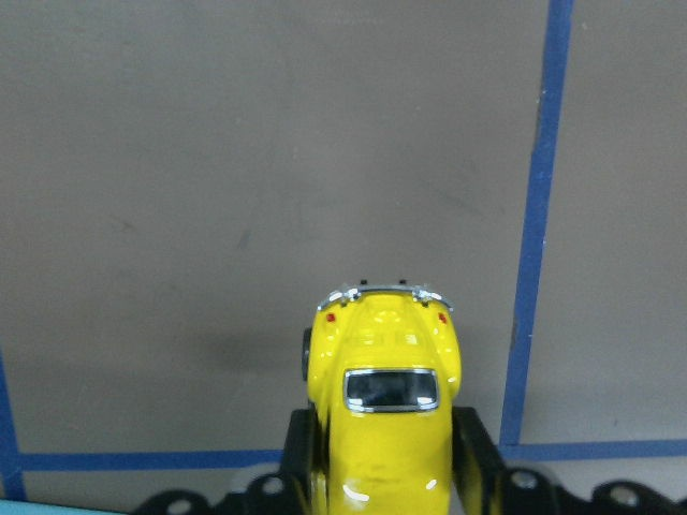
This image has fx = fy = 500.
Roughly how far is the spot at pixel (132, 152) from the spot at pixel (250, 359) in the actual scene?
About 10.2 centimetres.
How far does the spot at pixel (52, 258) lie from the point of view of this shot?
About 21.0 centimetres.
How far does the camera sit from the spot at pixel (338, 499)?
About 10.6 centimetres.
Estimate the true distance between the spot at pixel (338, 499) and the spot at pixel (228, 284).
About 12.8 centimetres.
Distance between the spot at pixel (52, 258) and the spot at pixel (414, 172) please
About 15.7 centimetres.
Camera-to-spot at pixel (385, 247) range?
About 21.7 centimetres.
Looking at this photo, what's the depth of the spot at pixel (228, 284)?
About 21.7 centimetres.
